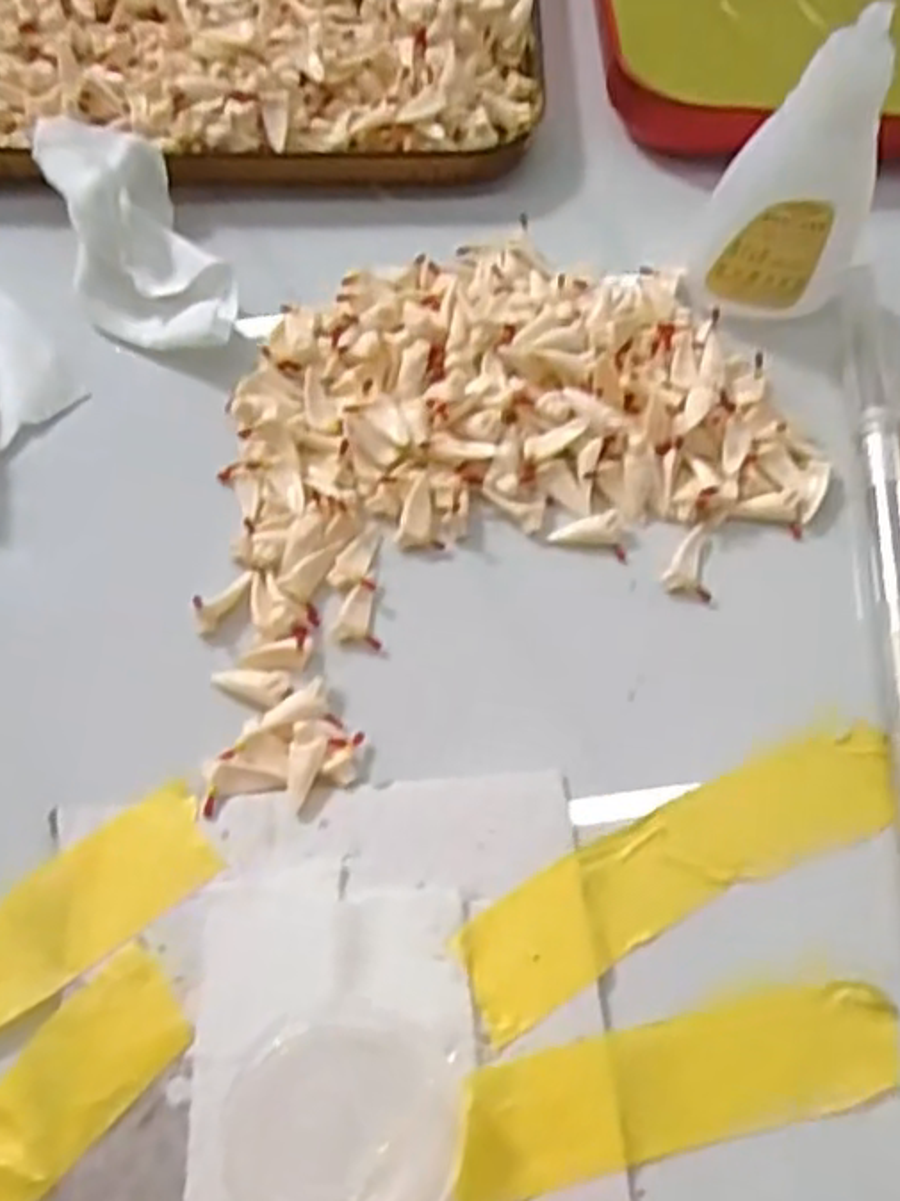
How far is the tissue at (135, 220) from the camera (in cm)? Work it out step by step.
Endpoints: (105, 127), (178, 351)
Real size ≈ 5.5 cm
Apparent size = √((178 - 105)² + (351 - 127)²) = 236 px
Focal length ≈ 1020 px
Depth = focal length · real size / apparent size = 1020 · 5.5 / 236 = 23.8 cm
